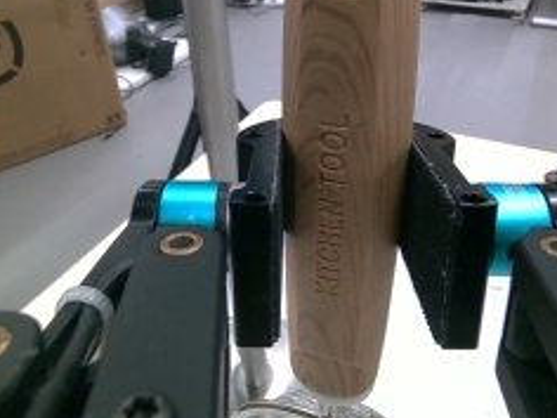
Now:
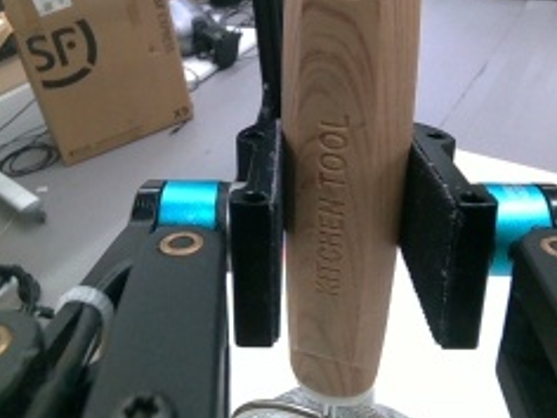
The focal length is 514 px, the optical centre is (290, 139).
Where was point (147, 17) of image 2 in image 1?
[77, 20]
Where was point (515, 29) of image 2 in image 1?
[440, 40]
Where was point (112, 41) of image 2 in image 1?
[39, 43]
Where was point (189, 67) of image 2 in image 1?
[123, 75]
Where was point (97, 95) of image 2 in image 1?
[24, 99]
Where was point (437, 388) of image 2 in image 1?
hidden
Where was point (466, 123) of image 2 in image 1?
hidden
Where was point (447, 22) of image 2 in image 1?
hidden
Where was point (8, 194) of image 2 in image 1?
out of view
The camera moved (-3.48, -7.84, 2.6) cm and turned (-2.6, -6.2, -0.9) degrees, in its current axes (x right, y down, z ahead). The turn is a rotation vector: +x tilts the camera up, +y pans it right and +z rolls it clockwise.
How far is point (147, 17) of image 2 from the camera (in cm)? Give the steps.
Match in image 1: (77, 20)
Lens distortion: small
With the camera's turn undone = (77, 20) rotated by (2.6, 6.2, 0.9) degrees = (140, -3)
Disparity in y = -3 − 17 = -20 px
Pixels from centre = -3 − 139 = -142 px
Depth = (focal length × move down − pixels from centre × move ahead) / disparity = (514 × (-7.84) − (-142) × 2.6) / (-20) = (-4029.76 − (-369.2)) / (-20) = -3660.56 / (-20) = 183.0 cm
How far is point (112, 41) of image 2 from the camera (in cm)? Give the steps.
Match in image 1: (39, 43)
Lens distortion: small
With the camera's turn undone = (39, 43) rotated by (2.6, 6.2, 0.9) degrees = (104, 20)
Disparity in y = 20 − 41 = -21 px
Pixels from centre = 20 − 139 = -119 px
Depth = (focal length × move down − pixels from centre × move ahead) / disparity = (514 × (-7.84) − (-119) × 2.6) / (-21) = (-4029.76 − (-309.4)) / (-21) = -3720.36 / (-21) = 177.2 cm
